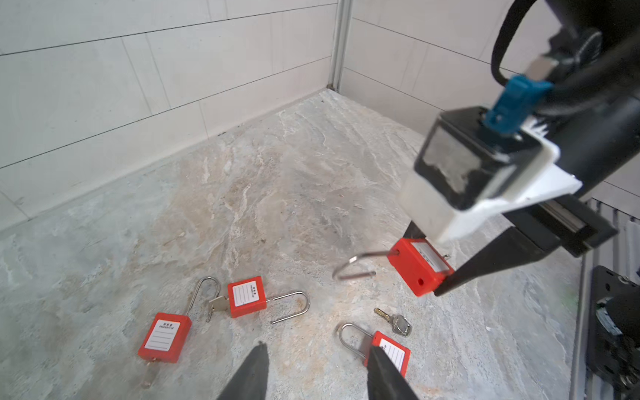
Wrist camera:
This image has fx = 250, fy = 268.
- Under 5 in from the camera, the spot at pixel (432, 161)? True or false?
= true
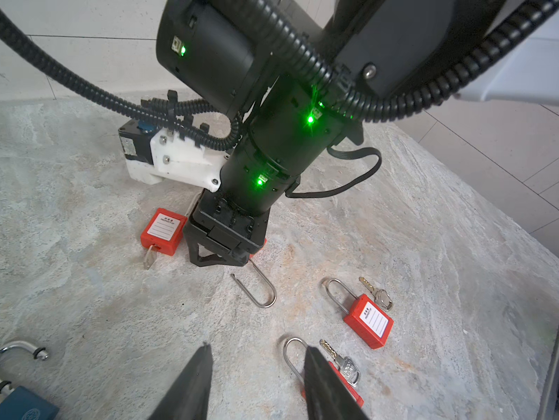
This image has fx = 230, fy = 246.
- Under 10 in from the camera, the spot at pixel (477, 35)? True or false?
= true
